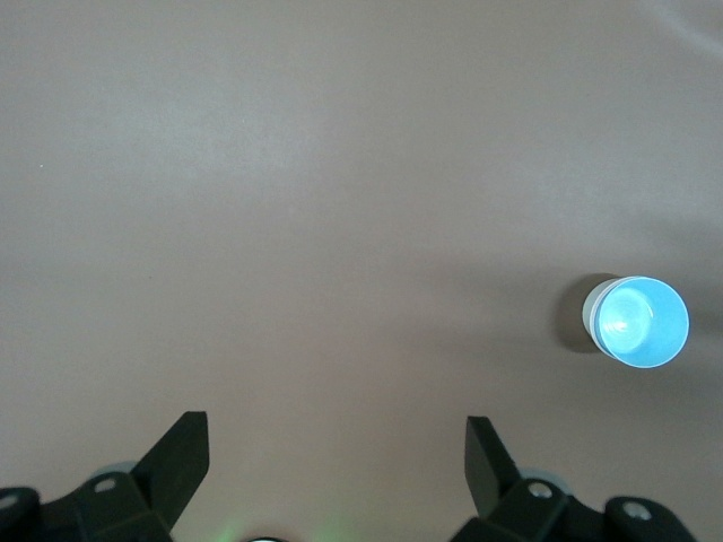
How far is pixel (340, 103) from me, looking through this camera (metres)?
Estimated at 0.590 m.
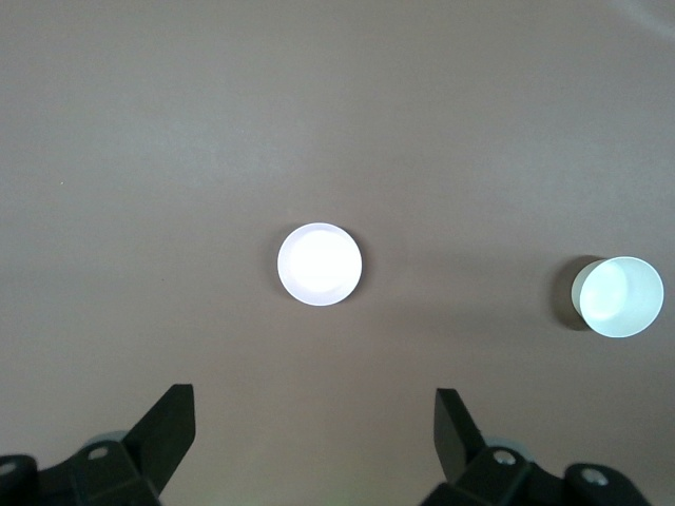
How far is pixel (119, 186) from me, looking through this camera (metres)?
Estimated at 0.615 m.
